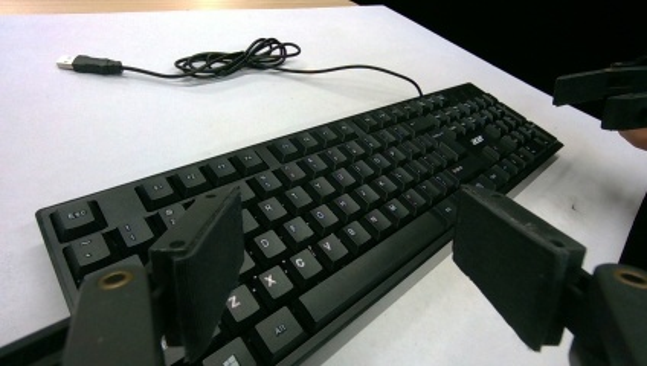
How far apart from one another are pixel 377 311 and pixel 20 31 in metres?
0.375

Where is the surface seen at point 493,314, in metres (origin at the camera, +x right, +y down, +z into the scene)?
(0.102, 0.079, 0.197)

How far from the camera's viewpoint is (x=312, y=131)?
0.250 m

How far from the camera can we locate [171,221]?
0.544ft

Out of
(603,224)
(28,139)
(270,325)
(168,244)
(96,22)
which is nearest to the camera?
(168,244)

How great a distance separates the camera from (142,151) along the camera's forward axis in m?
0.224

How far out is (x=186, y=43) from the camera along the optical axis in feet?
1.137

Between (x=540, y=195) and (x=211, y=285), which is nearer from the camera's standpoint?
(x=211, y=285)

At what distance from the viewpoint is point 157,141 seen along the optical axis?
0.235 metres

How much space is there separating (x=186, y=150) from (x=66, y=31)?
0.201 metres

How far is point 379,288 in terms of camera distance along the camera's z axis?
174 mm

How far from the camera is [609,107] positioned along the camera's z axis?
228mm

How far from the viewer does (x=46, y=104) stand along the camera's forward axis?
0.234 meters

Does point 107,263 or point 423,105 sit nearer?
point 107,263

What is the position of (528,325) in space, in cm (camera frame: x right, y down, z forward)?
(4.5, 3.1, 7.2)

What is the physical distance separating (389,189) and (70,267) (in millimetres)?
178

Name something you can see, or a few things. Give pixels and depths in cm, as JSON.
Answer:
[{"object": "keyboard", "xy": [344, 174], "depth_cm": 22.2}]

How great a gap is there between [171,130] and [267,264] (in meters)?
0.142
